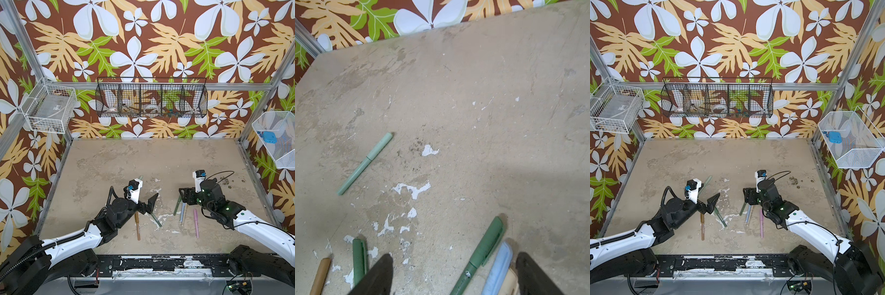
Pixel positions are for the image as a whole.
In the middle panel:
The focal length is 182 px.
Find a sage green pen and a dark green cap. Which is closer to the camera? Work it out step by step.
Sage green pen: at (364, 163), depth ≈ 33.0 cm
Dark green cap: at (489, 237), depth ≈ 21.2 cm
Comparison: 21.2 < 33.0
Answer: dark green cap
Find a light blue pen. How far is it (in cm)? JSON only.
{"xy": [489, 288], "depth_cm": 19.1}
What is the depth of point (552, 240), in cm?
20.0
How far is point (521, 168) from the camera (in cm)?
24.4
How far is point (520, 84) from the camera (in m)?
0.302
